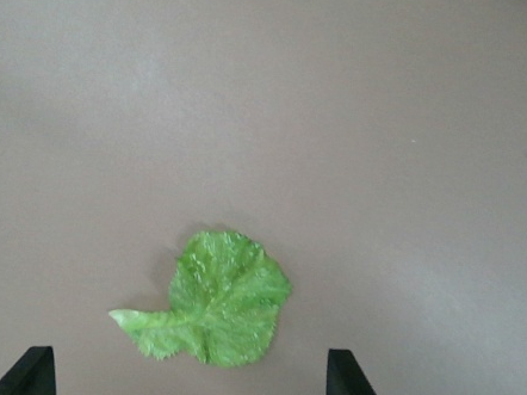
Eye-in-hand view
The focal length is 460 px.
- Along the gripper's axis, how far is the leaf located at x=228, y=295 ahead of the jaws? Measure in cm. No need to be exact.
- 26 cm
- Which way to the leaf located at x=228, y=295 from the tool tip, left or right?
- right
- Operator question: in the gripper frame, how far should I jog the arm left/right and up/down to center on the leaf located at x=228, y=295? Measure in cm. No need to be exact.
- right by 2 cm and down by 5 cm
